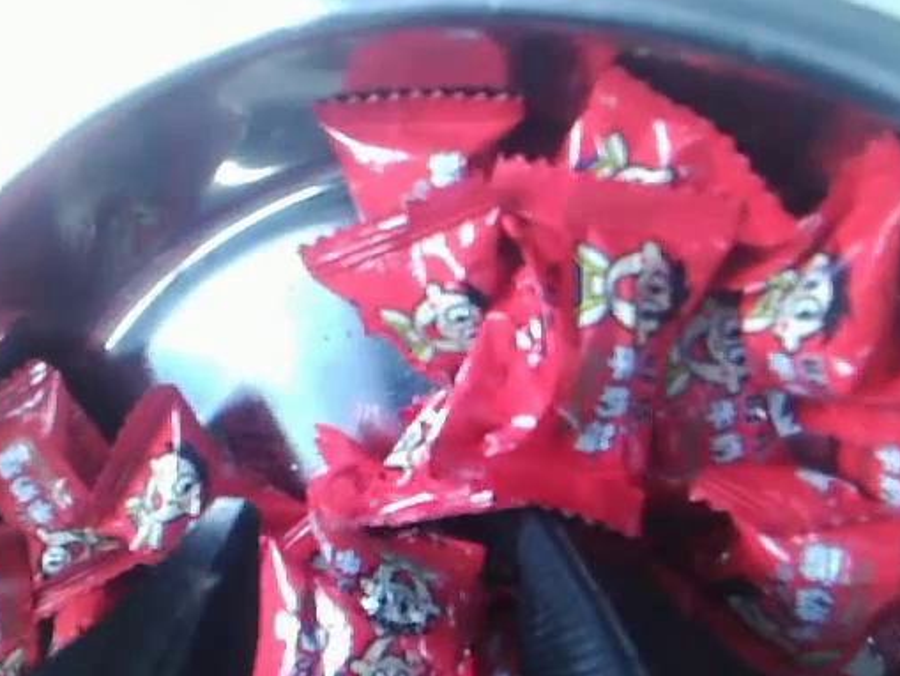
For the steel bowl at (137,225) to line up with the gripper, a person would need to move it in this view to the right.
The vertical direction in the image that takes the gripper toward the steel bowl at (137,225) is up.
